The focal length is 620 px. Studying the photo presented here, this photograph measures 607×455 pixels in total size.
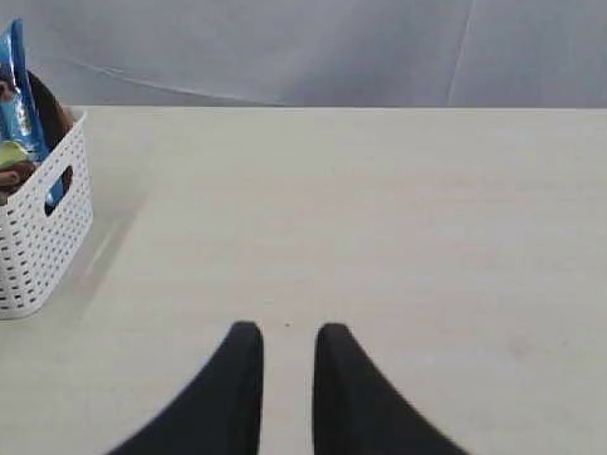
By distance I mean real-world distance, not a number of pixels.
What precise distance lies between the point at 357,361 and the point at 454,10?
82.5 cm

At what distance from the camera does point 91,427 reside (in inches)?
12.84

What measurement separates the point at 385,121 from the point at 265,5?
1.098 feet

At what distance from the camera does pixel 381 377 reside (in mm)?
94

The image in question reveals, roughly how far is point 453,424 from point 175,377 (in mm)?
153

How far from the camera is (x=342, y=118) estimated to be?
654 mm

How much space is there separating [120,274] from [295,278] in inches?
4.92

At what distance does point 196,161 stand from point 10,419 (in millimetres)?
301

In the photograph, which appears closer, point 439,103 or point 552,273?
point 552,273

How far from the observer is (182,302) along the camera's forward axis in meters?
0.409

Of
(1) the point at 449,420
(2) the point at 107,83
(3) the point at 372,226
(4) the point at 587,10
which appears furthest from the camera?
(2) the point at 107,83

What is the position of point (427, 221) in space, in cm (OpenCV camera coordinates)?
(9.7, -0.5, 49.0)

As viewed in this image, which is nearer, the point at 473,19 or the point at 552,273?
the point at 552,273

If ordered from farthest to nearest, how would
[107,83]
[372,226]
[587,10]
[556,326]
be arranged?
[107,83] > [587,10] > [372,226] > [556,326]

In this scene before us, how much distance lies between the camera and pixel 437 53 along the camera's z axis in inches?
34.65

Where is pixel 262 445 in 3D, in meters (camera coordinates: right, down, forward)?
(-0.021, 0.111, 0.318)

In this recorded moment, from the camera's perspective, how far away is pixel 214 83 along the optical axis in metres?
0.951

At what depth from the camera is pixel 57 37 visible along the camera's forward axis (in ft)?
2.966

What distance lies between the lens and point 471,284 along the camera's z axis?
0.426 meters

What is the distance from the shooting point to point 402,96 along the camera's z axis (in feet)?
3.040

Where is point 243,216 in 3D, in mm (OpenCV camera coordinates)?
(-49, -9, 495)

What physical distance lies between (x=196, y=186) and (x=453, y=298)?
241 millimetres
